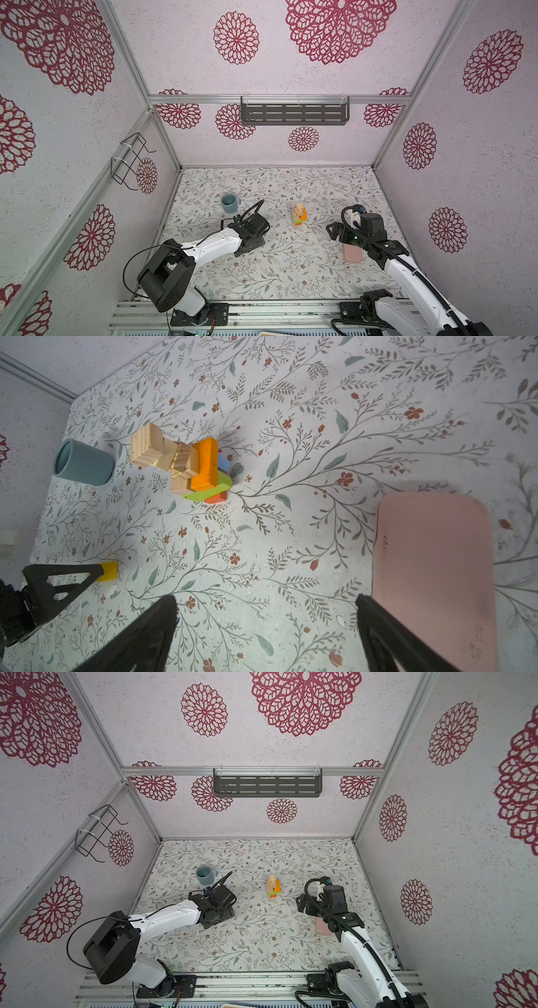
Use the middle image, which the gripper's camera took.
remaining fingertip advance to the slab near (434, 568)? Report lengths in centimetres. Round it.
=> 4 cm
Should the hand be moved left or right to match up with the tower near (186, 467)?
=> left
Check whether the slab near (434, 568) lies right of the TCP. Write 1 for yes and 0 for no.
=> 1
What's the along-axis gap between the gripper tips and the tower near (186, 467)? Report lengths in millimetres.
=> 143 mm
